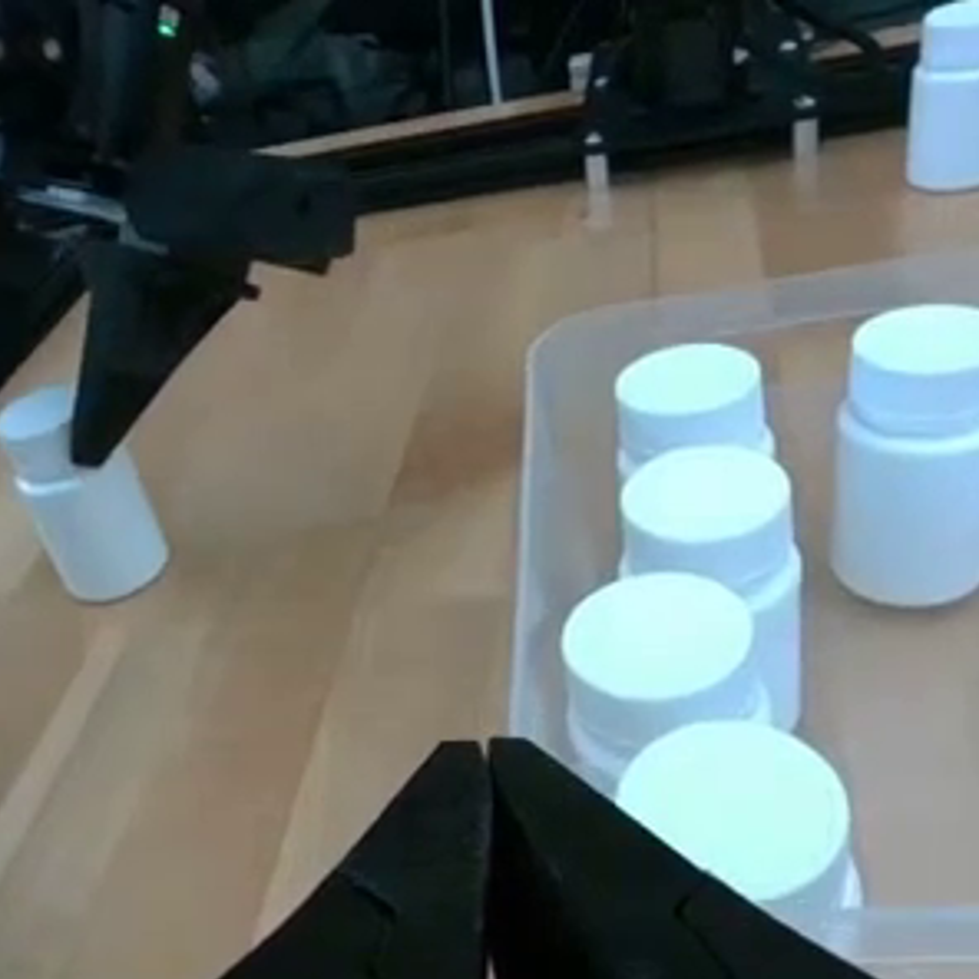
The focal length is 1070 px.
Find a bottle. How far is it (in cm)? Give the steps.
Position in the image: (927, 408)
Endpoints: (913, 607), (931, 307)
Span in pixels = √((931 - 913)² + (607 - 307)²) = 301 px
Physical span ≈ 7.9 cm
Depth = focal length × physical span / span in pixels = 1070 × 7.9 / 301 = 28.1 cm
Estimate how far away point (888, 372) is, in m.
0.261
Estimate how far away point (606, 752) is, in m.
0.207
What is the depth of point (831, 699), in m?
0.278
